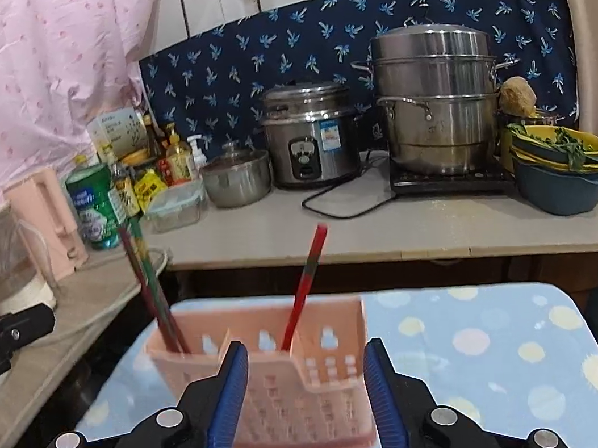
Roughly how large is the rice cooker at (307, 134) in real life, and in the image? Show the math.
Real size ≈ 22.0 cm
Opposite edges: (266, 138), (354, 131)
Size in pixels = √((354 - 266)² + (138 - 131)²) = 88 px
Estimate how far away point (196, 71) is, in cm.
102.4
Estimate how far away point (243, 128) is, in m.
1.135
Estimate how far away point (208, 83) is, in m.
1.045
